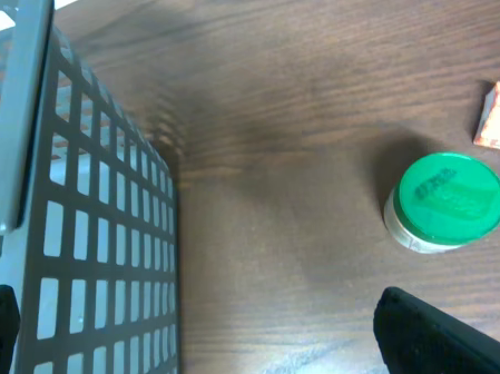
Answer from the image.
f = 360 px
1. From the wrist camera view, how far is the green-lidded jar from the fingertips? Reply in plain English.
Distance from the claw tips to the green-lidded jar is estimated at 23.3 centimetres.
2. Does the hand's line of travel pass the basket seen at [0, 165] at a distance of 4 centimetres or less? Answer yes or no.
no
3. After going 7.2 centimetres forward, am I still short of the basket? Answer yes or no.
no
